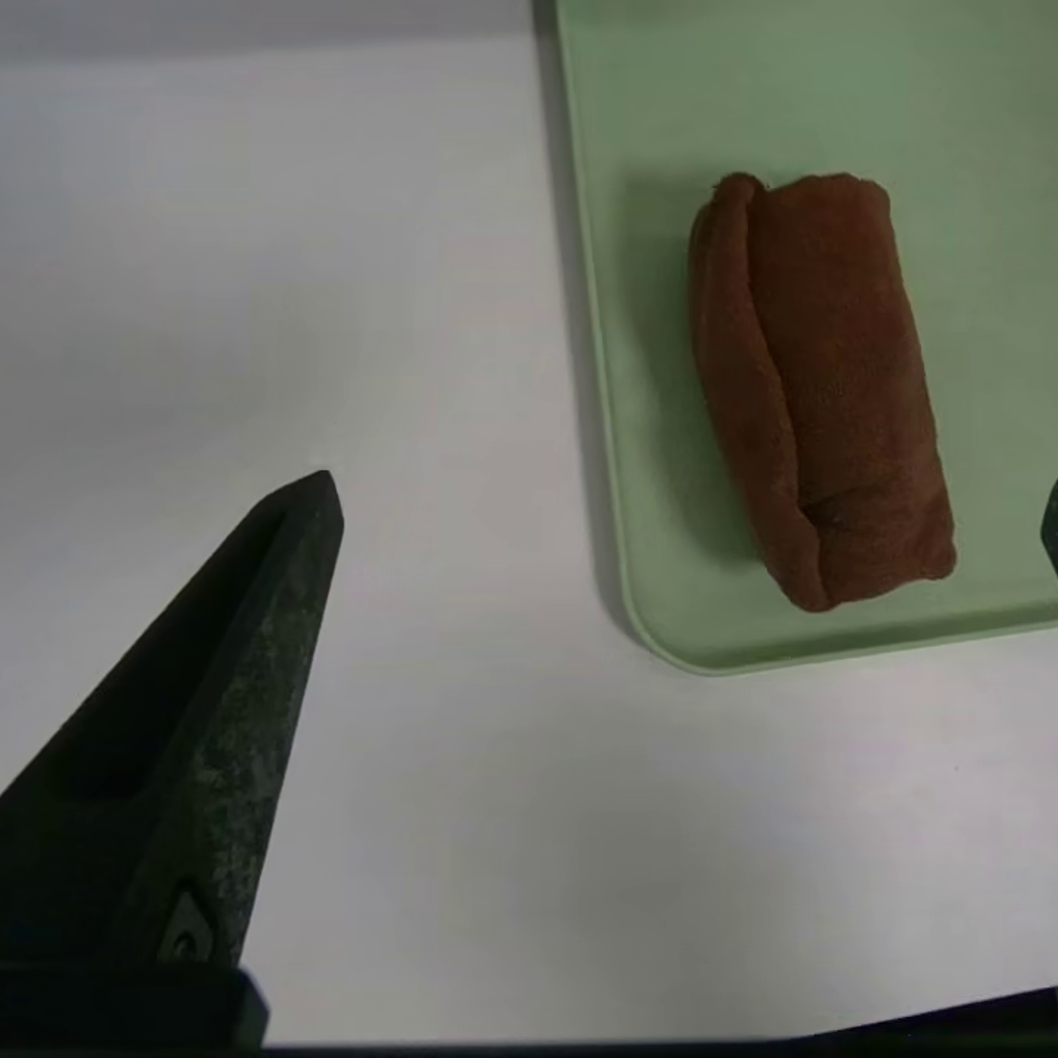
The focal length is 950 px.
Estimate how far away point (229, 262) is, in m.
0.310
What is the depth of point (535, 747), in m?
0.328
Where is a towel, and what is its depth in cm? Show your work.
Position in the image: (817, 388)
Edge pixels: (772, 189), (859, 600)
Apparent size = √((859 − 772)² + (600 − 189)²) = 420 px
Real size ≈ 12.6 cm
Distance = focal length × real size ÷ apparent size = 950 × 12.6 ÷ 420 = 28.5 cm
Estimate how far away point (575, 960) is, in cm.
33.2
